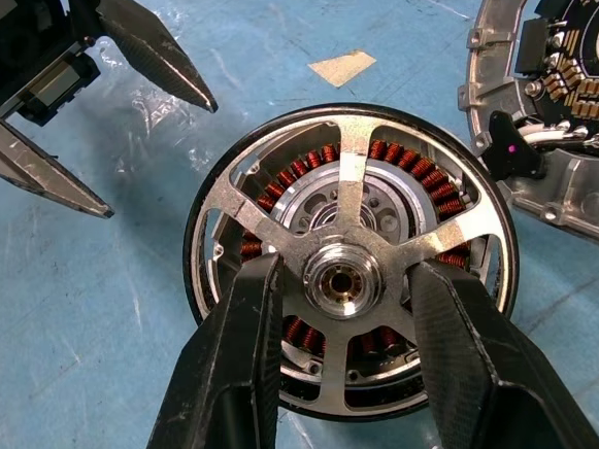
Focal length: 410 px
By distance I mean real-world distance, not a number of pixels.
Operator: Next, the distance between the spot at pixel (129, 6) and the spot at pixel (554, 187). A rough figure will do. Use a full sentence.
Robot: In the real scene, the spot at pixel (129, 6) and the spot at pixel (554, 187) are separated by 147 mm, point to point.
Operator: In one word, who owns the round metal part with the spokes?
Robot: Unknown
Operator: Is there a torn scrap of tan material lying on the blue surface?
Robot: Yes, there is.
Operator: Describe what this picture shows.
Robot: Black gripper fingers are on either side of a round, spoked metal motor part with copper windings on a scuffed blue surface, with another gripper at the upper left and a metal housing with electronics at the upper right.
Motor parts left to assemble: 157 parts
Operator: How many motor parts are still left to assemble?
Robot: 157 parts
